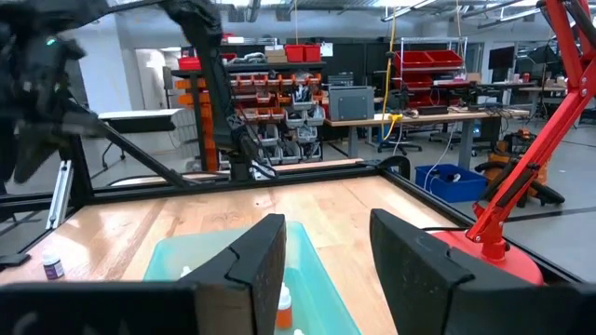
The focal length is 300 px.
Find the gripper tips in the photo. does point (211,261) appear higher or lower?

In the photo, point (211,261) appears lower than the gripper tips.

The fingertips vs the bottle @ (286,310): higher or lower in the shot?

The fingertips are higher in the shot.

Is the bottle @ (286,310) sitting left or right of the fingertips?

The bottle @ (286,310)? left.

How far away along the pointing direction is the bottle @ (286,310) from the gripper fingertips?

The bottle @ (286,310): 14.5 cm.

